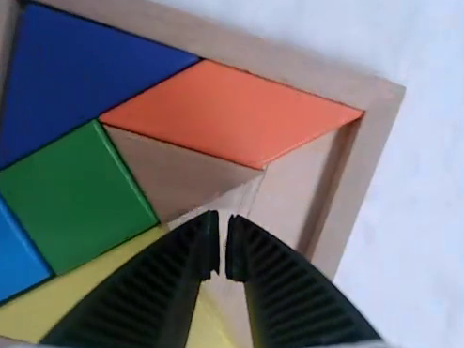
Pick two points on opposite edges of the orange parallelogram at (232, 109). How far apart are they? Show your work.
True span ≈ 2.6 cm
Edges: (218, 157), (244, 72)
Span in pixels = √((244 - 218)² + (157 - 72)²) = 89 px
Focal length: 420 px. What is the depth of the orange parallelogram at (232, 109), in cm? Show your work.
Distance = focal length × true span / span in pixels = 420 × 2.6 / 89 = 12.3 cm
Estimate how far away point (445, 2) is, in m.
0.131
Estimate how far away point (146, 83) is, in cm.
12.3
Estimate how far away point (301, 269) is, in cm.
10.4
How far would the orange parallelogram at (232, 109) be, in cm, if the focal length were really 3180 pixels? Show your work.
Distance = focal length × true span / span in pixels = 3180 × 2.6 / 89 = 92.9 cm
